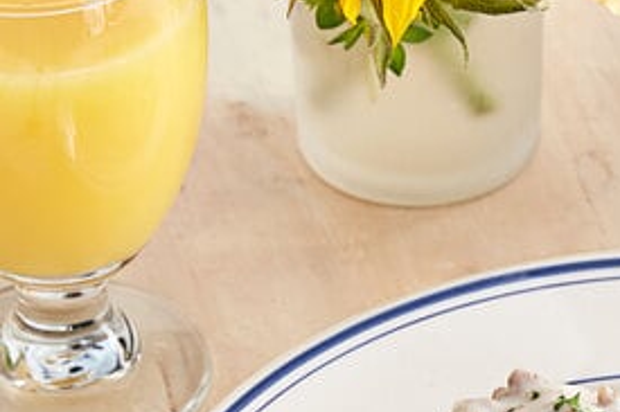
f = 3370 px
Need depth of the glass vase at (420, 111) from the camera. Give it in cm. 89.5cm.
